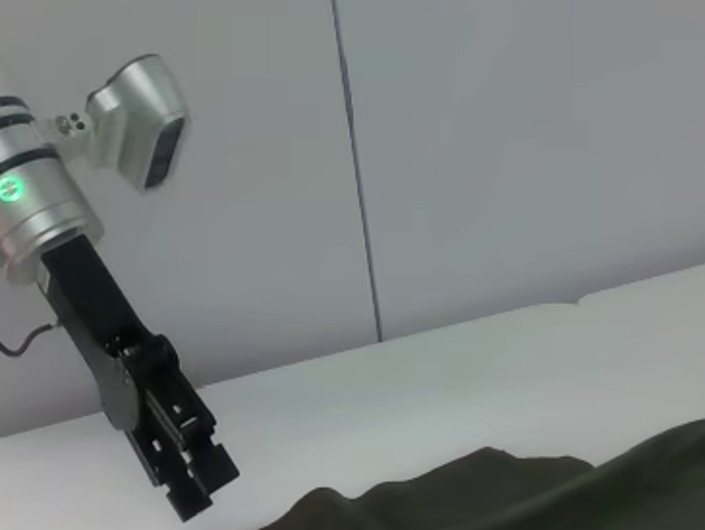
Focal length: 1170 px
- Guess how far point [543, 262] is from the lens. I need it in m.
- Its depth is about 1.017m.
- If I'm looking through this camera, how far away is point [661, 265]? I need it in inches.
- Its depth is about 41.6in.
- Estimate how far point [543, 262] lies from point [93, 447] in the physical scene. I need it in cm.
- I'd say 42.4cm.
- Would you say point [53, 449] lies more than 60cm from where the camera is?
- Yes.
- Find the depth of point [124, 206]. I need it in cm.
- 88.0cm or so.
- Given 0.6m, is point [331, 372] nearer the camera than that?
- No.
